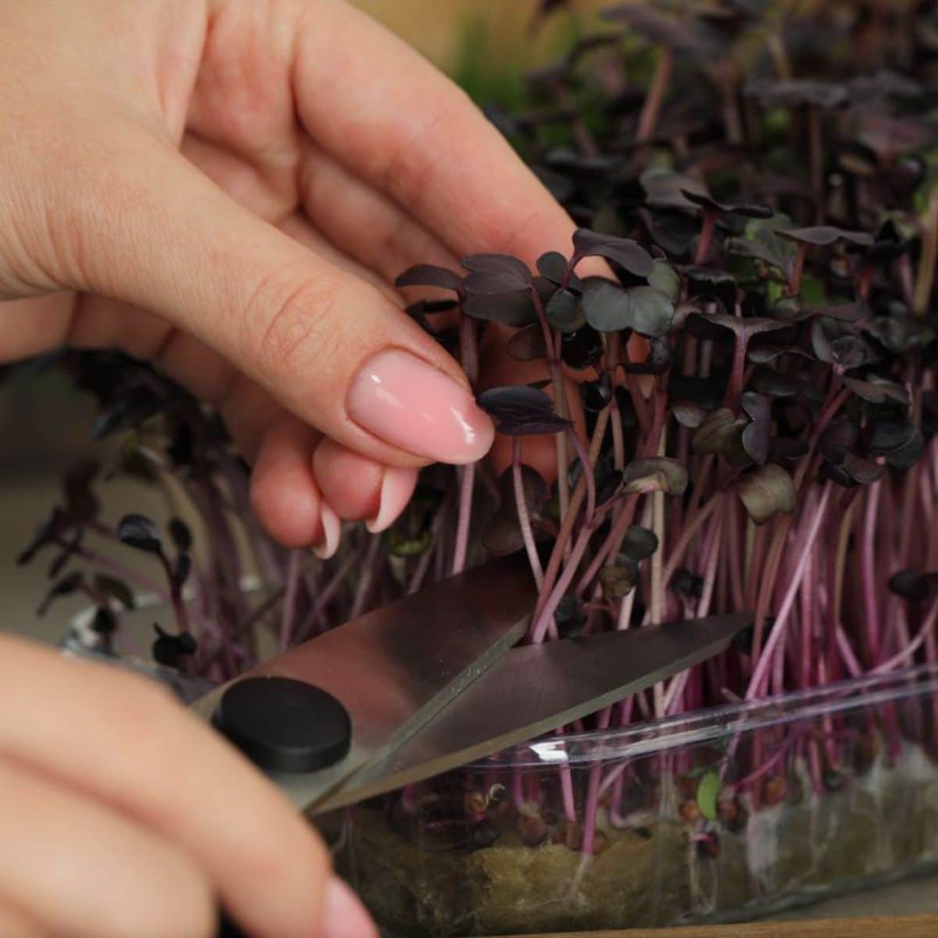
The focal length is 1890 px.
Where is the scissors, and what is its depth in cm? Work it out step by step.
Pixel: (437, 685)
Edges: (220, 731), (749, 618)
Size in the image = √((749 - 220)² + (731 - 618)²) = 541 px
Physical size ≈ 7.1 cm
Depth = focal length · physical size / size in the image = 1890 · 7.1 / 541 = 24.8 cm
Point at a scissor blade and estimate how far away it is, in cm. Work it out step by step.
Pixel: (540, 697)
Edges: (308, 806), (742, 614)
Size in the image = √((742 - 308)² + (806 - 614)²) = 475 px
Physical size ≈ 6.4 cm
Depth = focal length · physical size / size in the image = 1890 · 6.4 / 475 = 25.5 cm
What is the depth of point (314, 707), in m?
0.231
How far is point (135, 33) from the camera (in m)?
0.286
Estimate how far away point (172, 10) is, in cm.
29.7
